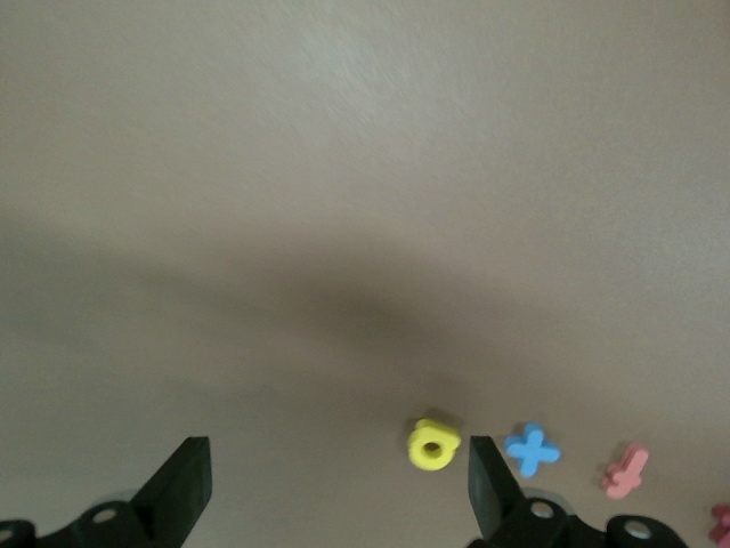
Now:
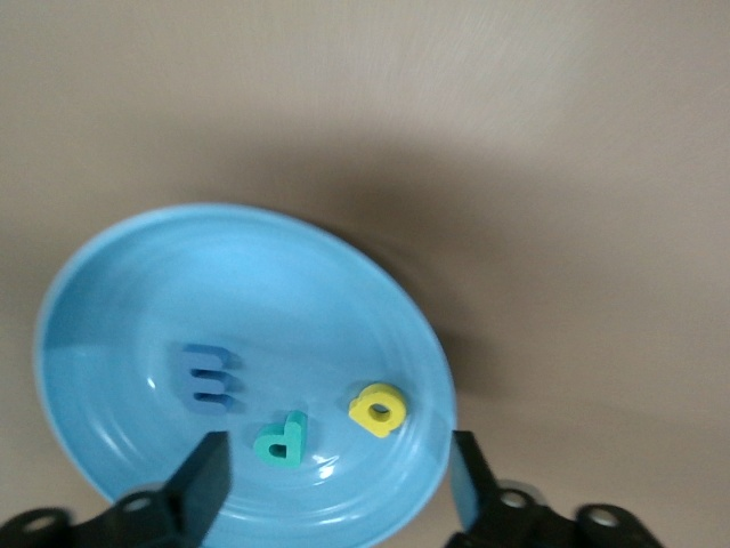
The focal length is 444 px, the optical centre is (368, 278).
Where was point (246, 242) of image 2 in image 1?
out of view
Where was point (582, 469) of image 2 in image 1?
[87, 150]
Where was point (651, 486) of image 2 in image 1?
[167, 181]
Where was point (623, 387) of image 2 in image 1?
[112, 32]
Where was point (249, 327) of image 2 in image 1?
out of view
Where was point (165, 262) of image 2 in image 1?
out of view
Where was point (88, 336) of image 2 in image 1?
out of view
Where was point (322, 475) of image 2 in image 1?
out of view
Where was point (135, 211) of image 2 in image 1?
out of view
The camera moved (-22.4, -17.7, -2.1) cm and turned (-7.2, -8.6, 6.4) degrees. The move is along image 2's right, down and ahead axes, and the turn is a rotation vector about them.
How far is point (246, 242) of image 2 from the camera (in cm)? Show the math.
Same point in image 1: out of view, so can't triangulate
Depth by eye: about 19.9 cm
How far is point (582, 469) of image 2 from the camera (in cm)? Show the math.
Same point in image 1: (87, 150)
Lens distortion: small
Corrected for the turn = (87, 150) rotated by (7.2, 8.6, -6.4) degrees = (150, 128)
Shift in x = 150 - 582 = -432 px
Pixels from centre = 150 - 368 = -218 px
Depth = (focal length * move right - pixels from centre * move ahead) / shift = (444 * (-22.4) - (-218) * (-2.1)) / (-432) = (-9945.6 - 457.8) / (-432) = -10403.4 / (-432) = 24.1 cm
